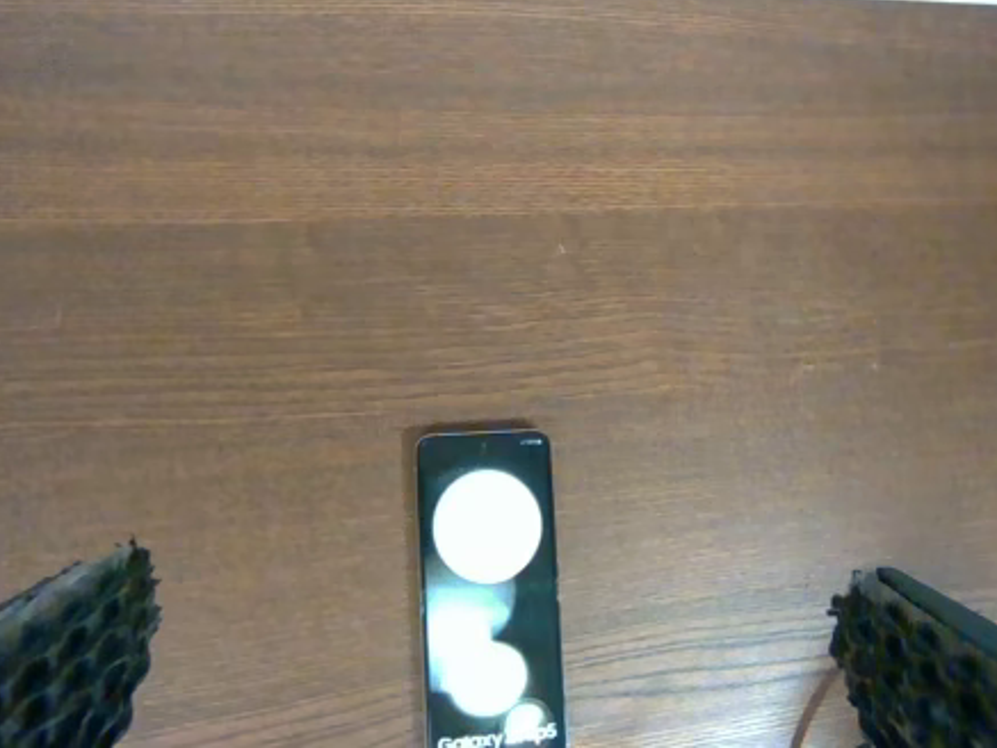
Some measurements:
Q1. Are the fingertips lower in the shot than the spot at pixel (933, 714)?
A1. No.

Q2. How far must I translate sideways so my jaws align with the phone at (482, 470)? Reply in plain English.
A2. About 1.5 centimeters to the left.

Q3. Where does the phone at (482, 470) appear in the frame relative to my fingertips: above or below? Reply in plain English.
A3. The phone at (482, 470) appears above the fingertips in the frame.

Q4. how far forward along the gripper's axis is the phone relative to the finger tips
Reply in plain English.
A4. The phone is 24.5 centimeters ahead.

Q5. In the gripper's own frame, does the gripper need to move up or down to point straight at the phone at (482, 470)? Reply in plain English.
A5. It's down.

